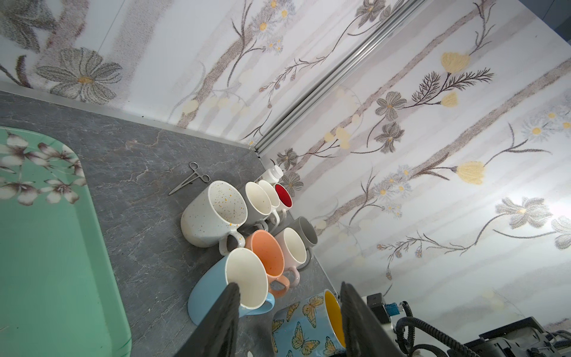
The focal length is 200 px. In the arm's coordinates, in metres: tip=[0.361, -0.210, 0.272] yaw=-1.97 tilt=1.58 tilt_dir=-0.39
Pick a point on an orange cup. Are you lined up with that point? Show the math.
Orange cup: at (262, 243)
Spot straight below the gripper: below the picture
Gap right in the picture ≈ 0.114 m
Gap up in the picture ≈ 0.245 m
Picture right, in the arm's axes = (cos(yaw), sin(yaw)) = (cos(-1.97), sin(-1.97)) = (-0.389, -0.921)
Picture up, in the arm's axes = (-sin(yaw), cos(yaw)) = (0.921, -0.389)
Move = gap right × picture right + gap up × picture up = 0.114 × (-0.389, -0.921) + 0.245 × (0.921, -0.389) = (0.181, -0.200) m
New position = tip + move = (0.361, -0.210) + (0.181, -0.200) = (0.542, -0.410) m
Distance to move = √(0.181² + (-0.200)²) = 0.270 m
Lined up (within 0.02 m)? 0.270 ≥ 0.02, so no
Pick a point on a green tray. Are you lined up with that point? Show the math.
Green tray: at (62, 311)
Spot straight below the gripper: below the picture
Gap right in the picture ≈ -0.067 m
Gap up in the picture ≈ 0.066 m
Picture right, in the arm's axes = (cos(yaw), sin(yaw)) = (cos(-1.97), sin(-1.97)) = (-0.389, -0.921)
Picture up, in the arm's axes = (-sin(yaw), cos(yaw)) = (0.921, -0.389)
Move = gap right × picture right + gap up × picture up = -0.067 × (-0.389, -0.921) + 0.066 × (0.921, -0.389) = (0.087, 0.036) m
New position = tip + move = (0.361, -0.210) + (0.087, 0.036) = (0.448, -0.174) m
Distance to move = √(0.087² + 0.036²) = 0.094 m
Lined up (within 0.02 m)? 0.094 ≥ 0.02, so no
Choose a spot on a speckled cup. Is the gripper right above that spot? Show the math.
Speckled cup: at (215, 214)
Spot straight below the gripper: below the picture
Gap right in the picture ≈ -0.001 m
Gap up in the picture ≈ 0.204 m
Picture right, in the arm's axes = (cos(yaw), sin(yaw)) = (cos(-1.97), sin(-1.97)) = (-0.389, -0.921)
Picture up, in the arm's axes = (-sin(yaw), cos(yaw)) = (0.921, -0.389)
Move = gap right × picture right + gap up × picture up = -0.001 × (-0.389, -0.921) + 0.204 × (0.921, -0.389) = (0.188, -0.078) m
New position = tip + move = (0.361, -0.210) + (0.188, -0.078) = (0.549, -0.288) m
Distance to move = √(0.188² + (-0.078)²) = 0.204 m
Lined up (within 0.02 m)? 0.204 ≥ 0.02, so no
